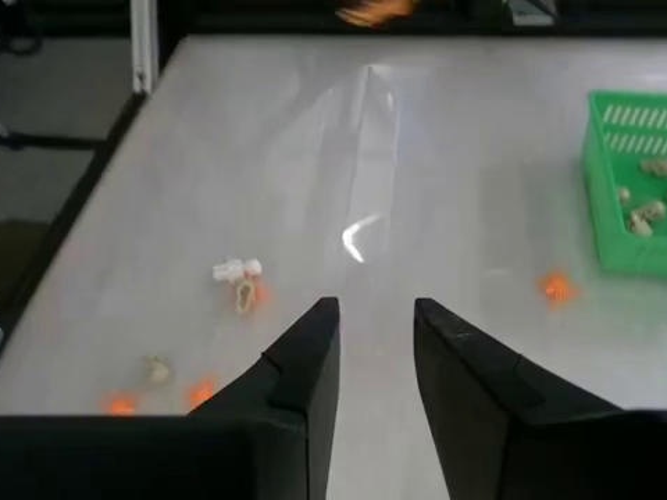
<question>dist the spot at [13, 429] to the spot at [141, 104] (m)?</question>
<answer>0.52 m</answer>
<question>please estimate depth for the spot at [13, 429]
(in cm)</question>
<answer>3 cm</answer>
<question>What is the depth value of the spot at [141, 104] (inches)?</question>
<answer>19 in</answer>
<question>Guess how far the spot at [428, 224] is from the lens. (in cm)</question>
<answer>37 cm</answer>
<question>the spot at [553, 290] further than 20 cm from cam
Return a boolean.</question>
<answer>true</answer>
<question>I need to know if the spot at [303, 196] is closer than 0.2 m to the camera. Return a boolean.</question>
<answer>false</answer>
